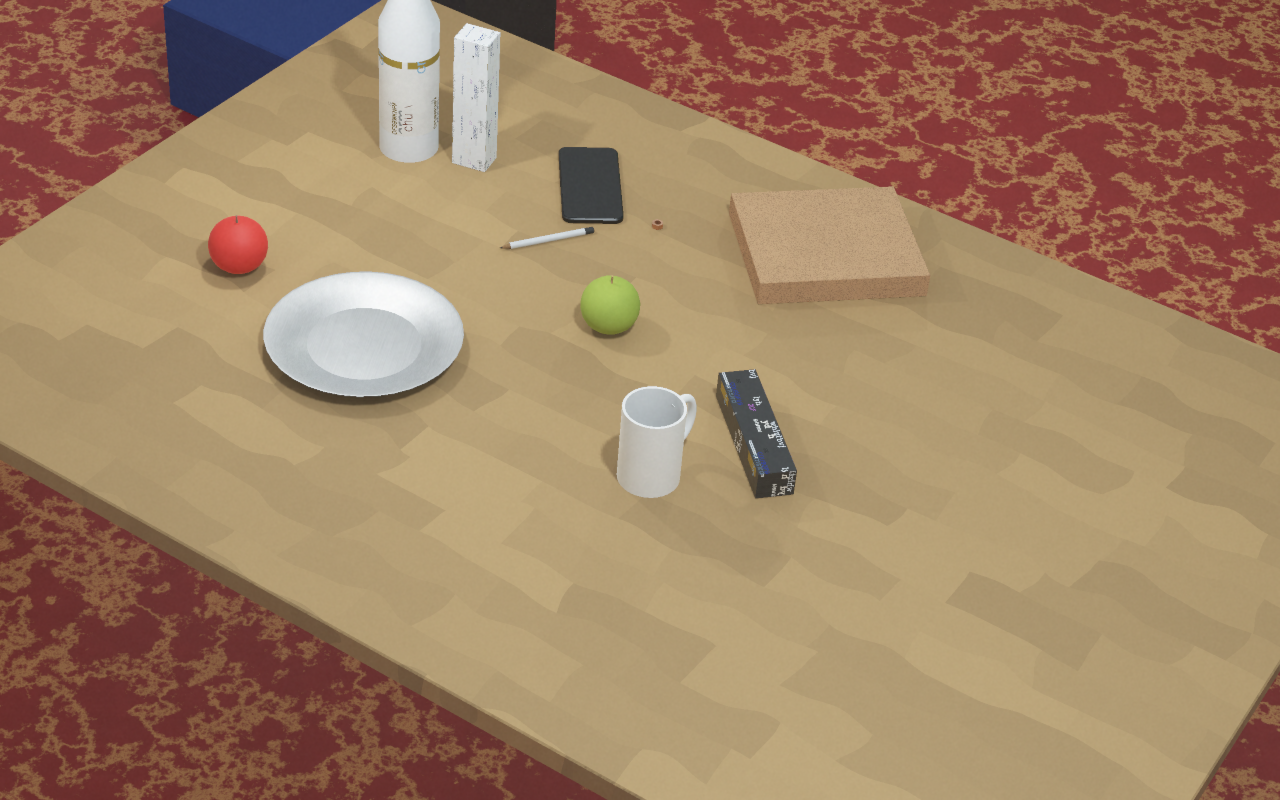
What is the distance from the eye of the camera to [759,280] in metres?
2.82

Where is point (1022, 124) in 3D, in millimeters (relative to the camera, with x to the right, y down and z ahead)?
(740, -533, 4555)

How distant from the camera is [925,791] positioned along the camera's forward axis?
2.27 metres

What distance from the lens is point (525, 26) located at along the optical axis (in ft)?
14.51

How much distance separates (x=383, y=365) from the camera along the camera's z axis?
8.849 ft

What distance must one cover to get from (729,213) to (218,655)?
3.323ft

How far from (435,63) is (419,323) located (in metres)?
0.38

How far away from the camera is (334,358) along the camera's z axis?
106.34 inches

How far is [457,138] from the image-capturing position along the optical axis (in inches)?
117.79

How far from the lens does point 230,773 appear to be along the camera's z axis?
3.20 metres

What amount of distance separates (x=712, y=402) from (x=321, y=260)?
1.712ft

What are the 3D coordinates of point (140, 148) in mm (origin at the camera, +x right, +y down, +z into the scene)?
(-913, -460, 4303)

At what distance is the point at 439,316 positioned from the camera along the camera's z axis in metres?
2.76

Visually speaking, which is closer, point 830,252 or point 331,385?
point 331,385

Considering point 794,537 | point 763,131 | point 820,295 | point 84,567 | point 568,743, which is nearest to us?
point 568,743

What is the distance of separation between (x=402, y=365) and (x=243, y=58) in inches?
66.46

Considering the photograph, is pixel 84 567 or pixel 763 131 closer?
pixel 84 567
